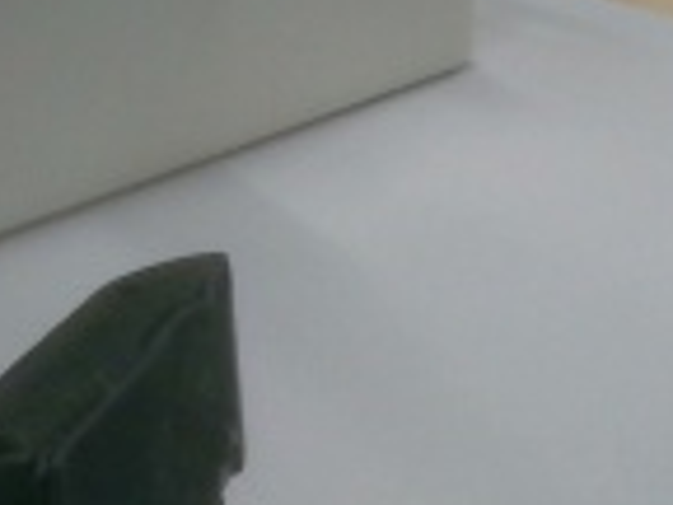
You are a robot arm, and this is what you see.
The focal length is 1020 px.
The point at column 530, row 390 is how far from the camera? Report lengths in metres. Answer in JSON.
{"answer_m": 0.291}
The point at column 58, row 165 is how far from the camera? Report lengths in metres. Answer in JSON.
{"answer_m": 0.403}
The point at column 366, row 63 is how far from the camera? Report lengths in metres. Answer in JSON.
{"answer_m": 0.454}
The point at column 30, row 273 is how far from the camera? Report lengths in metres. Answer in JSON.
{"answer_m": 0.386}
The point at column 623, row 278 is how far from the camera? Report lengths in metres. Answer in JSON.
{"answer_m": 0.330}
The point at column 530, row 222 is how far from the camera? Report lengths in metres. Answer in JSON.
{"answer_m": 0.367}
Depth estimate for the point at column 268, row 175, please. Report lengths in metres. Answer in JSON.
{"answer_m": 0.426}
